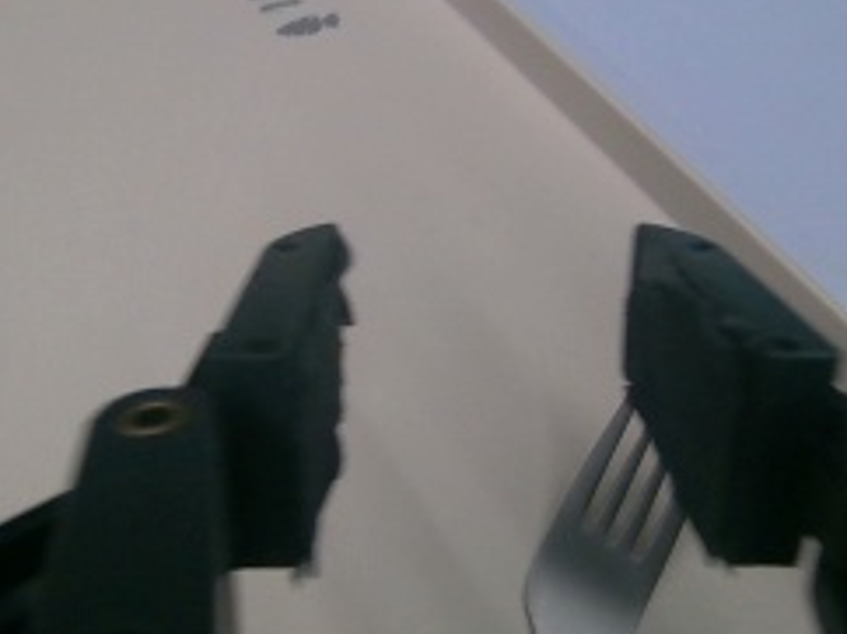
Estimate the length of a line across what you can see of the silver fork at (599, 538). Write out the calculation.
Real size: about 2.3 cm
Edge pixels: (559, 518), (659, 569)
Size in the image = sqrt((659 - 559)^2 + (569 - 518)^2) = 112 px
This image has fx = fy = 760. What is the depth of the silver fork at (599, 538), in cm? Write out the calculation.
Depth = focal length * real size / size in the image = 760 * 2.3 / 112 = 15.6 cm
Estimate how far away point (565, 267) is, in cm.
19.7
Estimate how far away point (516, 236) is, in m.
0.203
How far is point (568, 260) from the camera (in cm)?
19.8
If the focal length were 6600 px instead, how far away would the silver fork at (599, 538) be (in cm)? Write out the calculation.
Depth = focal length * real size / size in the image = 6600 * 2.3 / 112 = 135.5 cm
